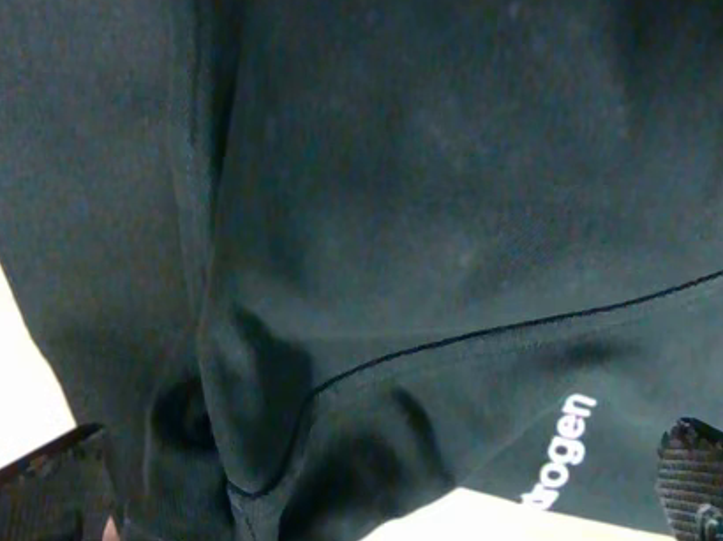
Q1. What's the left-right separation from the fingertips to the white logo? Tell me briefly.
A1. 2.3 inches to the right, roughly.

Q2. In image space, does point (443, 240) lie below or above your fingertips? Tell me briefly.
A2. In the image, point (443, 240) is above the fingertips.

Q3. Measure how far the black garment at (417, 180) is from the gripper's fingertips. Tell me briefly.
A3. The black garment is 2.9 inches away.

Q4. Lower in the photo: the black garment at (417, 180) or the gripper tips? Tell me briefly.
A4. In the photo, the gripper tips appear lower than the black garment at (417, 180).

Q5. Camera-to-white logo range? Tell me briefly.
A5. That's 7.2 inches.

